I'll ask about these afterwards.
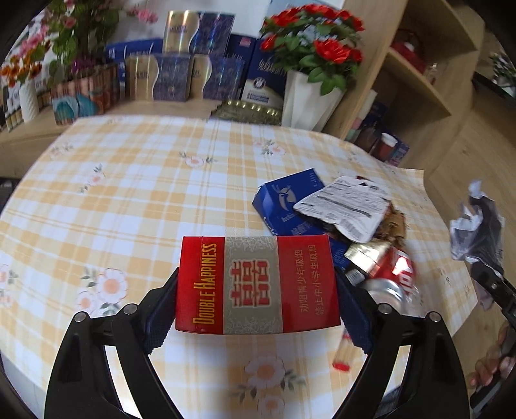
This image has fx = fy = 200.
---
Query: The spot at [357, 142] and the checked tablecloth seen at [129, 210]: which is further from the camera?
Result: The spot at [357, 142] is deeper.
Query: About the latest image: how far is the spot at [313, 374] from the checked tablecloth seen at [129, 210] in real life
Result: About 11.2 in.
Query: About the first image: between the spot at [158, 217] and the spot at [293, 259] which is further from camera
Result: That would be the spot at [158, 217].
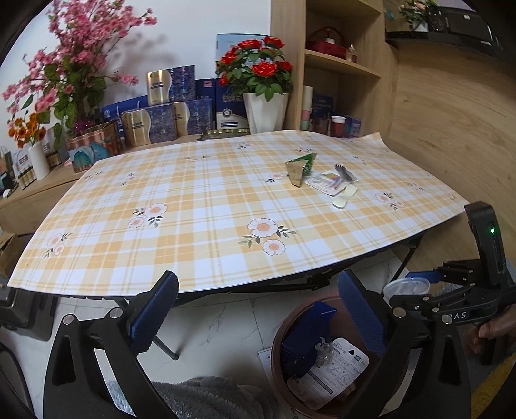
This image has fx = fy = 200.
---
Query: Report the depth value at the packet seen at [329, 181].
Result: Depth: 14.2 in.
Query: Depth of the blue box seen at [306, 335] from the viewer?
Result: It's roughly 10.8 in from the lens.
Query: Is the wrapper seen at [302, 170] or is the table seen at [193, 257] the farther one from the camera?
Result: It would be the wrapper.
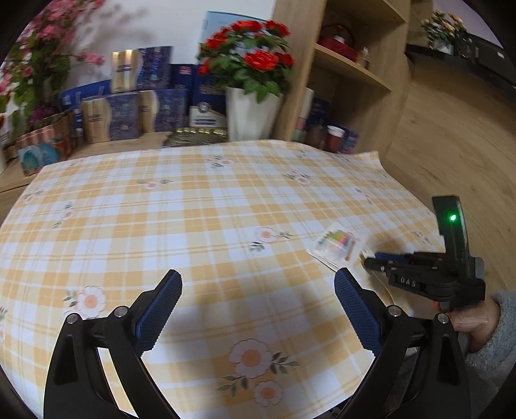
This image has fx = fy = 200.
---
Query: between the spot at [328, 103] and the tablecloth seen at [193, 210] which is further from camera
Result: It would be the spot at [328, 103].
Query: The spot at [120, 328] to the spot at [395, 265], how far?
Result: It comes to 9.8 in.
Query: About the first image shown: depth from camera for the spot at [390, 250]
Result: Its depth is about 7.4 in.
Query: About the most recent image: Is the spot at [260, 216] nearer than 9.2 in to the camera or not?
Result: no
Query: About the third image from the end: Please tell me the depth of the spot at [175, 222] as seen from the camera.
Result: About 8.9 in from the camera.
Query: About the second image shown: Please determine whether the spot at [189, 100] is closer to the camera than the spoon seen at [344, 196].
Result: no
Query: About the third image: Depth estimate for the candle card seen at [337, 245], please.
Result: Approximately 11.0 in.
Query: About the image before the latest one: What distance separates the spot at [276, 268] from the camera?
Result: I'd say 8.2 in.
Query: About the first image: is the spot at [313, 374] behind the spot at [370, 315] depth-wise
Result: yes
